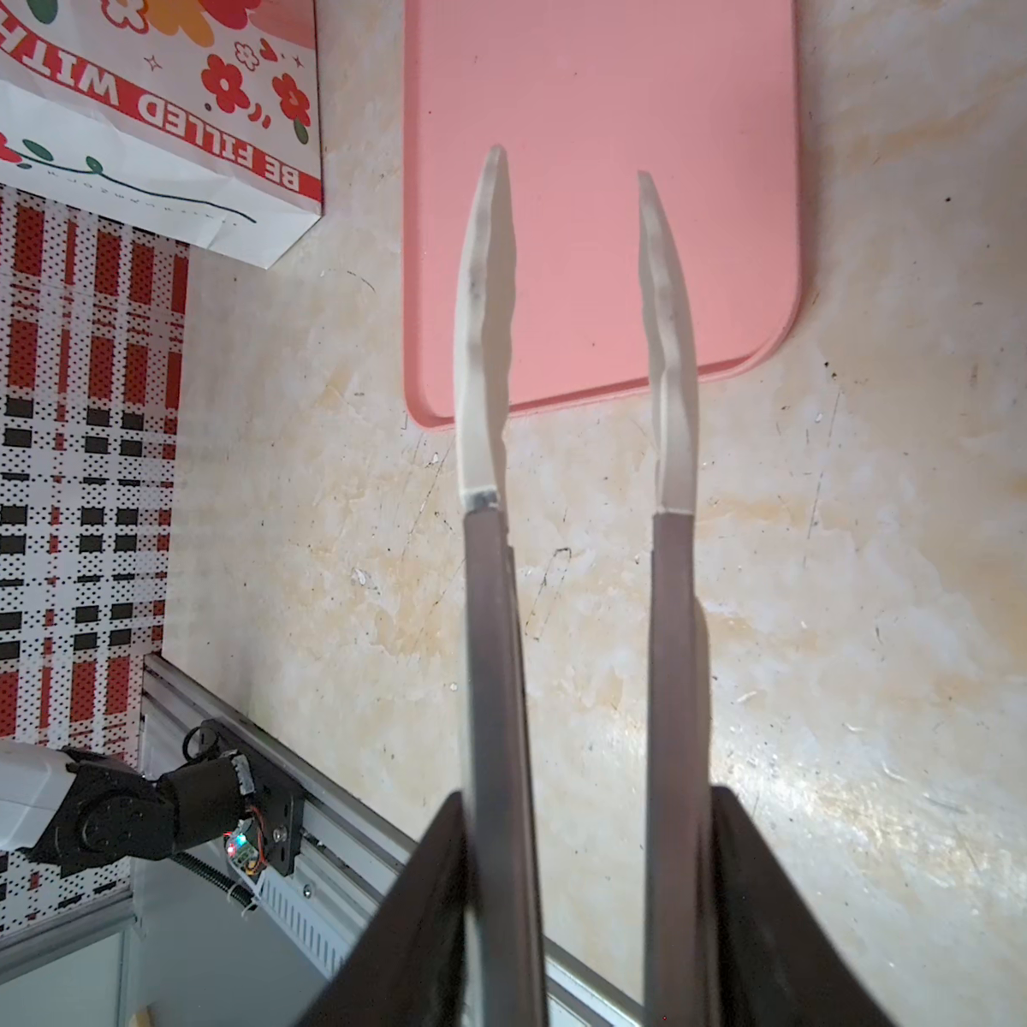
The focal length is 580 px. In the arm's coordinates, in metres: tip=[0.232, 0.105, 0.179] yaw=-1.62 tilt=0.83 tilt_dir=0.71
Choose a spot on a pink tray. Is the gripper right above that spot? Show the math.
Pink tray: at (608, 87)
Going straight down, the gripper lands at: (574, 832)
Error right in the image: about -0.099 m (measured in the arm's xy plane; from this camera angle, the point appears right of the landing spot)
Error up in the image: about 0.277 m
Image right, in the arm's axes = (cos(yaw), sin(yaw)) = (cos(-1.62), sin(-1.62)) = (-0.049, -0.999)
Image up, in the arm's axes = (-sin(yaw), cos(yaw)) = (0.999, -0.049)
Move = error right * image right + error up * image up = -0.099 * (-0.049, -0.999) + 0.277 * (0.999, -0.049) = (0.282, 0.085) m
New position = tip + move = (0.232, 0.105) + (0.282, 0.085) = (0.514, 0.190) m
Length of the move = sqrt(0.282^2 + 0.085^2) = 0.295 m
Lined up (within 0.02 m)? 0.295 >= 0.02, so no
